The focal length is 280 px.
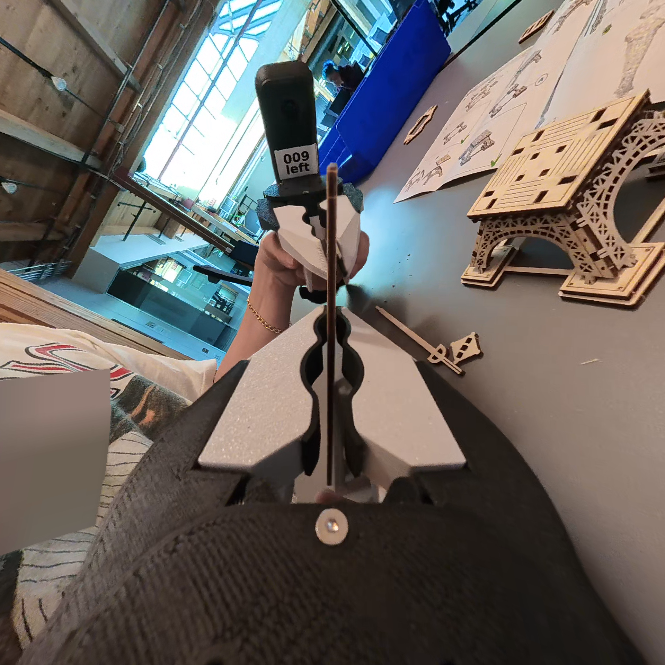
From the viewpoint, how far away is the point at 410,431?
71 mm

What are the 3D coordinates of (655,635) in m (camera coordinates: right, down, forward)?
(0.073, 0.069, 0.063)

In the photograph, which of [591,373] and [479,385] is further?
[479,385]

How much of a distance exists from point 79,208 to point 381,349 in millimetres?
5802

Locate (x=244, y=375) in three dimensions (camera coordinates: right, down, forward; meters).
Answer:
(-0.028, 0.013, 0.088)

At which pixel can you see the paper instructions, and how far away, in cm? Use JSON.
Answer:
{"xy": [504, 115], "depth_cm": 22.1}

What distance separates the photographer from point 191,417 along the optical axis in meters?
0.074

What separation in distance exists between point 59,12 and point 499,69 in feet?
15.199

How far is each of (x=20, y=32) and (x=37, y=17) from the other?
21.9cm

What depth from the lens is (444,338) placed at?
0.534 ft

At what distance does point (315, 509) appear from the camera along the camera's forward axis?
5.5 centimetres

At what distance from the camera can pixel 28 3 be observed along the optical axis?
244.5cm

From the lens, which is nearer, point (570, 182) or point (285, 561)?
point (285, 561)

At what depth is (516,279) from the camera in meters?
0.140

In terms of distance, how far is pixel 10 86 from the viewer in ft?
8.765

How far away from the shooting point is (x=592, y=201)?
0.099 meters

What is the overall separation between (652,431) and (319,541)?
9.9cm

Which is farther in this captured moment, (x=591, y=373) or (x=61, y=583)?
(x=61, y=583)
